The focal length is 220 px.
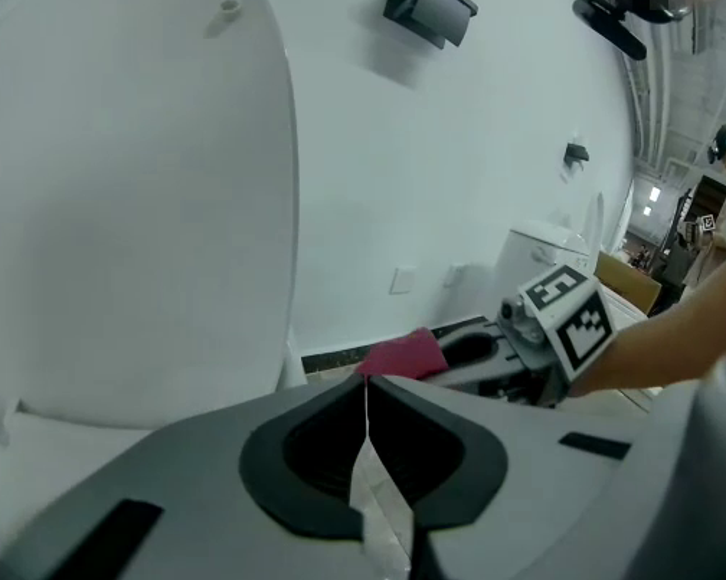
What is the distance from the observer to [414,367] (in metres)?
0.196

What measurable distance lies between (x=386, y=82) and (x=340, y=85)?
4.12 inches

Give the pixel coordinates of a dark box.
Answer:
(427,5)

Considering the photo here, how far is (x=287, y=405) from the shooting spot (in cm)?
7.0

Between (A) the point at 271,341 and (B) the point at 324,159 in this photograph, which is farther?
(B) the point at 324,159

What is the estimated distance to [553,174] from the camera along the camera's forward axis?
74.8cm

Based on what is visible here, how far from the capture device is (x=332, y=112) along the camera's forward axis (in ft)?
1.112

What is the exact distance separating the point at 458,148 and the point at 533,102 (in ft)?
1.500

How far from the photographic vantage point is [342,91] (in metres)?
0.320

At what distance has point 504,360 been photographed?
0.167m

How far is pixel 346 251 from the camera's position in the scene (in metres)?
0.532

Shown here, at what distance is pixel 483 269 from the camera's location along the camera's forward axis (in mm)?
827

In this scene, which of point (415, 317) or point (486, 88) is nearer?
point (486, 88)

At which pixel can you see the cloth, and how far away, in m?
[402,356], 0.198 m

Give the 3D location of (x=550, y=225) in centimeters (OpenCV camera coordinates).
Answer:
(56.2, -18.3, 51.1)

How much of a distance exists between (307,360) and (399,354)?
57.2 cm

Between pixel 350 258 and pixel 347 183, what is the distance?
7.36 inches

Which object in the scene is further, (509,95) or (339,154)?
(509,95)

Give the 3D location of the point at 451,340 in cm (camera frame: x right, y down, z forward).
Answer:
(9.9, 5.8, 23.4)
